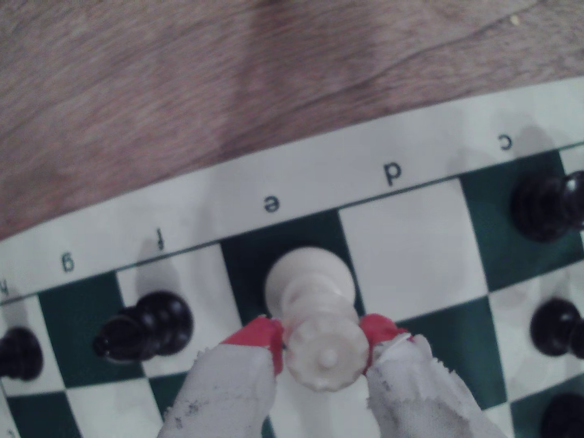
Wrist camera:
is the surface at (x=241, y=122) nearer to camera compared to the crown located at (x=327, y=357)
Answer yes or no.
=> no
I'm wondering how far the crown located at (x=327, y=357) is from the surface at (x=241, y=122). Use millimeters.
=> about 84 millimeters
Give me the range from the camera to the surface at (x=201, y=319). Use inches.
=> about 6.1 inches
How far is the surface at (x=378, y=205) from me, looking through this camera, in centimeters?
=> about 14.9 centimeters
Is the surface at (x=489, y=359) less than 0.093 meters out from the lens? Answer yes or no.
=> no
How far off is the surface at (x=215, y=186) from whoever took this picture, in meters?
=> about 0.156 meters
